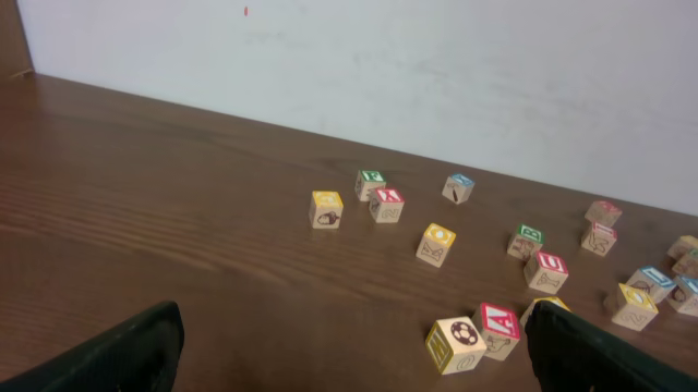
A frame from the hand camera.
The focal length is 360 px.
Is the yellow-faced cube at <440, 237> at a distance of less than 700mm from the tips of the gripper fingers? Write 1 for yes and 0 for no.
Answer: 1
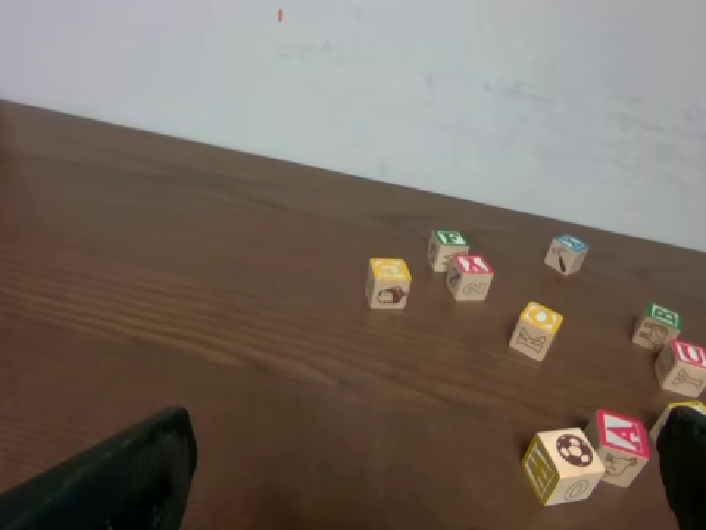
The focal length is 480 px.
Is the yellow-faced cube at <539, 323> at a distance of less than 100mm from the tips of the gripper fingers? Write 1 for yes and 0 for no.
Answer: 0
